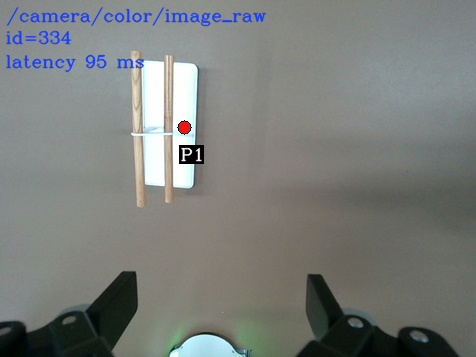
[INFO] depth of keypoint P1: 556 mm.
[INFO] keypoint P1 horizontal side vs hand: Left.
